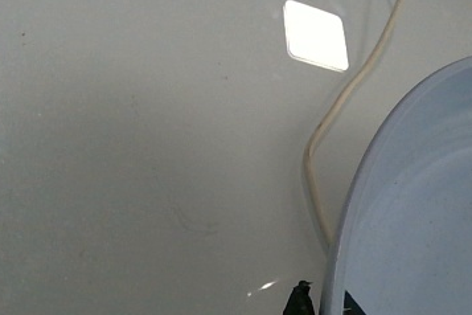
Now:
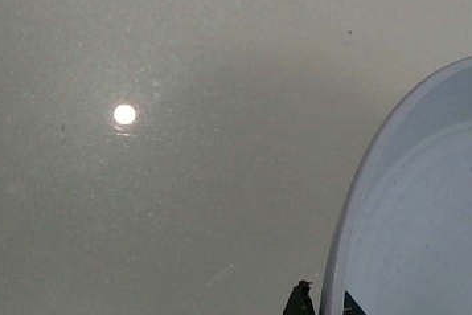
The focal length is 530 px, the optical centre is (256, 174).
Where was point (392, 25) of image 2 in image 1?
[75, 29]
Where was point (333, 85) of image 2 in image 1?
[20, 83]
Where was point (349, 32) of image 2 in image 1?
[34, 37]
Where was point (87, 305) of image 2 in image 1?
out of view
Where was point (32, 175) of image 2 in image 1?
out of view
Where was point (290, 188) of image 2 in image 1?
out of view
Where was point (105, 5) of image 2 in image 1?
out of view
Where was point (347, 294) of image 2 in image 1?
on the gripper
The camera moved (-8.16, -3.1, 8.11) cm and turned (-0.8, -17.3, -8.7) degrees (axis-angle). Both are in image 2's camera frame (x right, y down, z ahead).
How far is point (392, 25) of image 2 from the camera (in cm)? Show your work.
Same point in image 1: (75, 29)
Lens distortion: small
Without the rotation = (75, 29) rotated by (0.8, 17.3, 8.7) degrees = (264, 15)
Parallax in x = 264 - 392 = -128 px
Pixels from centre = 264 - 256 = 8 px
Depth = (focal length × move right - pixels from centre × move ahead) / parallax = (530 × (-8.16) - 8 × 8.11) / (-128) = (-4324.8 - 64.88) / (-128) = -4389.68 / (-128) = 34.3 cm
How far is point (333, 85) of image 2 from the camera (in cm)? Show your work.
Same point in image 1: (20, 83)
Lens distortion: small
Without the rotation = (20, 83) rotated by (0.8, 17.3, 8.7) degrees = (208, 62)
Parallax in x = 208 - 333 = -125 px
Pixels from centre = 208 - 256 = -48 px
Depth = (focal length × move right - pixels from centre × move ahead) / parallax = (530 × (-8.16) - (-48) × 8.11) / (-125) = (-4324.8 - (-389.28)) / (-125) = -3935.52 / (-125) = 31.5 cm
